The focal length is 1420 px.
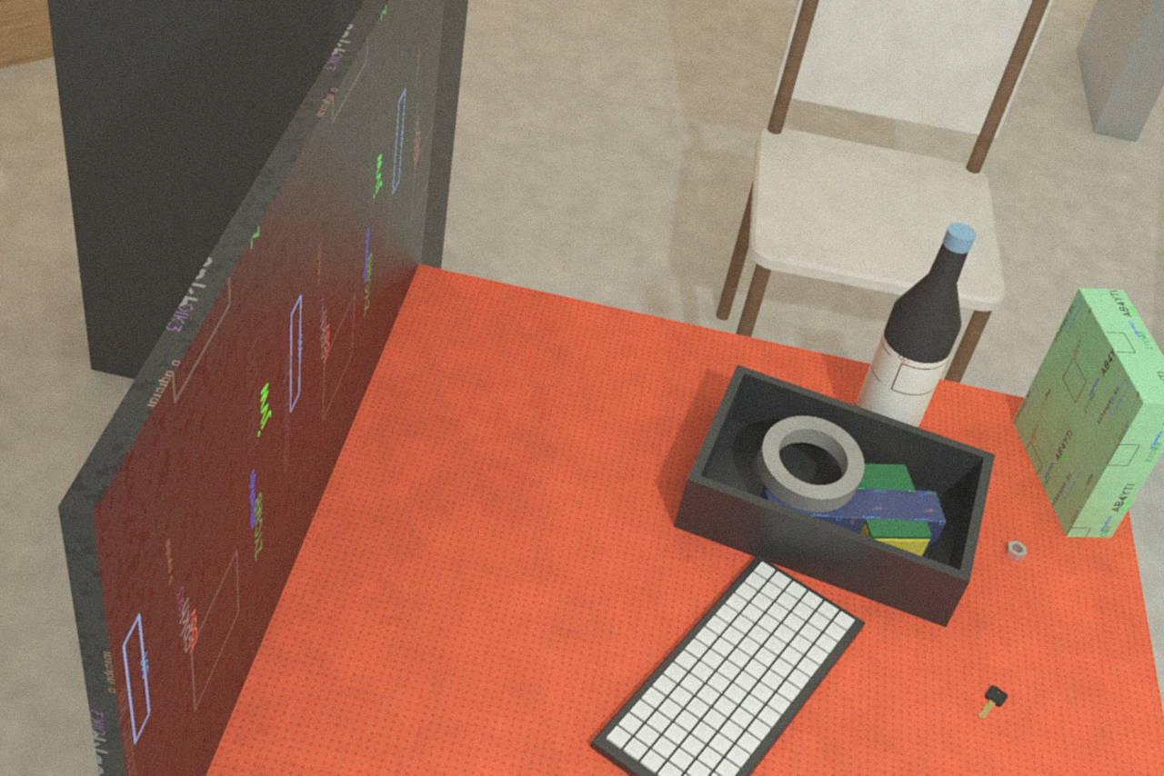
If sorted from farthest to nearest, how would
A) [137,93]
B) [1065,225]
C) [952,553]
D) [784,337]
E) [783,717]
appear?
1. [1065,225]
2. [784,337]
3. [137,93]
4. [952,553]
5. [783,717]

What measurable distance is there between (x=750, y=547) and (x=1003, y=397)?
457mm

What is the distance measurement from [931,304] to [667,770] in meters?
0.570

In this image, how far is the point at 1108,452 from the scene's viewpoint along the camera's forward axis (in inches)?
59.54

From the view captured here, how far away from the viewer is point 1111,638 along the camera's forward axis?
149.4cm

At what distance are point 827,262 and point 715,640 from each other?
3.687 feet

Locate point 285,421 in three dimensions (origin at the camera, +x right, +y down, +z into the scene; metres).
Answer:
(-0.256, 0.029, 1.227)

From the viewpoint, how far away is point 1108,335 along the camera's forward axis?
5.001 feet

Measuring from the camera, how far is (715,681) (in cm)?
135.8

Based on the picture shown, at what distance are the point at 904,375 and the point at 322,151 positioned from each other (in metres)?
0.720

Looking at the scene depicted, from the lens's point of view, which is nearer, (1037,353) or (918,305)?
(918,305)

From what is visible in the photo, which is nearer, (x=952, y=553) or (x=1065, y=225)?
(x=952, y=553)

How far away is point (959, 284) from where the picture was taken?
2393mm

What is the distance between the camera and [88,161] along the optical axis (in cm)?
227.2

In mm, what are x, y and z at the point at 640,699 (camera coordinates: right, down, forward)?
(55, 292, 1334)

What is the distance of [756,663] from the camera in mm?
1380

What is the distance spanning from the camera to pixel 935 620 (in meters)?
1.470
